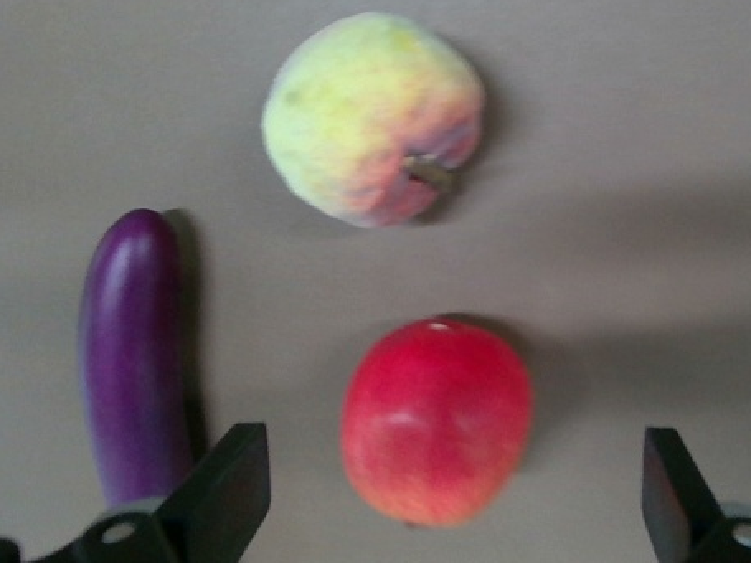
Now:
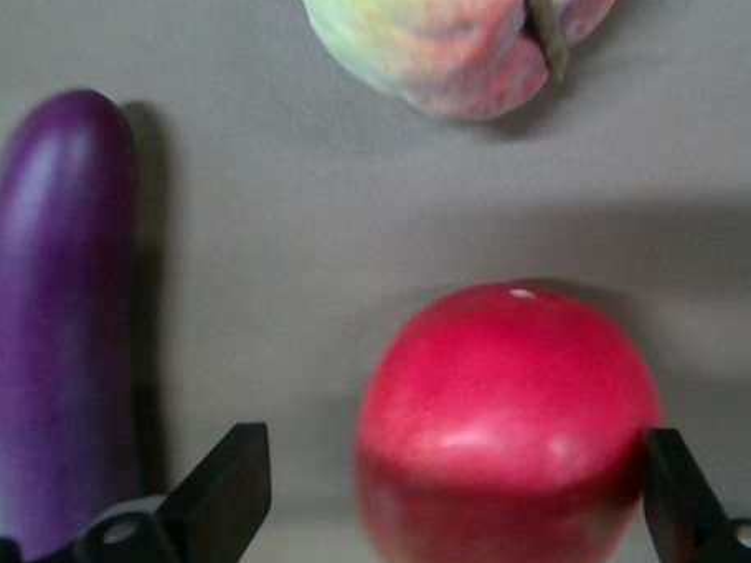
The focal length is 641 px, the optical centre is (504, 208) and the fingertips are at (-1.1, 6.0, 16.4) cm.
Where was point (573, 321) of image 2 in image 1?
[464, 343]
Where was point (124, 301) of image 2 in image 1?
[177, 344]
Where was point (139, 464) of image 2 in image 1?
[192, 453]
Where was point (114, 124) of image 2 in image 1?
[164, 231]
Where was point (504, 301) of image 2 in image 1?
[423, 333]
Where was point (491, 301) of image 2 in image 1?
[414, 334]
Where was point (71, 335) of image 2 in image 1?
[146, 370]
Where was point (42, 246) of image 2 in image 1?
[124, 314]
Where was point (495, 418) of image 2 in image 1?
[415, 405]
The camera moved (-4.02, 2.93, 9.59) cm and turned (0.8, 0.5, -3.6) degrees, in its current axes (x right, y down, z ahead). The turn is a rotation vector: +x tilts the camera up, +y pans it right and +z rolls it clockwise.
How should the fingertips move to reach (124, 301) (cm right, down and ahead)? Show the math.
Same point in image 1: (177, 344)
Lens distortion: small
Corrected for the turn = (177, 344) rotated by (-0.8, -0.5, 3.6) degrees = (161, 333)
Disparity in x = 161 - 124 = 37 px
Pixels from centre = 161 - 504 = -343 px
Depth = (focal length · move right - pixels from centre · move ahead) / disparity = (641 · (-4.02) - (-343) · 9.59) / 37 = (-2576.82 - (-3289.37)) / 37 = 712.55 / 37 = 19.3 cm
Right of the camera = (x - centre x) · depth / focal length = (124 - 504) · 19.3 / 641 = -11.4 cm
Down from the camera = (y - centre y) · depth / focal length = (301 - 208) · 19.3 / 641 = 2.8 cm
From the fingertips = (right, down, depth) - fingertips = (-11.4, 2.8, 19.3) - (-1.1, 6.0, 16.4) = (-10.3, -3.2, 2.9) cm
Between the fingers? no
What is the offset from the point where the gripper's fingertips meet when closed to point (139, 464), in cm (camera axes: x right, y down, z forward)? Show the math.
Same point in image 1: (192, 453)
Lens distortion: small
Corrected for the turn = (192, 453) rotated by (-0.8, -0.5, 3.6) degrees = (168, 444)
Disparity in x = 168 - 139 = 29 px
Pixels from centre = 168 - 504 = -336 px
Depth = (focal length · move right - pixels from centre · move ahead) / disparity = (641 · (-4.02) - (-336) · 9.59) / 29 = (-2576.82 - (-3222.24)) / 29 = 645.42 / 29 = 22.3 cm
Right of the camera = (x - centre x) · depth / focal length = (139 - 504) · 22.3 / 641 = -12.7 cm
Down from the camera = (y - centre y) · depth / focal length = (464 - 208) · 22.3 / 641 = 8.9 cm
From the fingertips = (right, down, depth) - fingertips = (-12.7, 8.9, 22.3) - (-1.1, 6.0, 16.4) = (-11.6, 2.9, 5.9) cm
Between the fingers? no
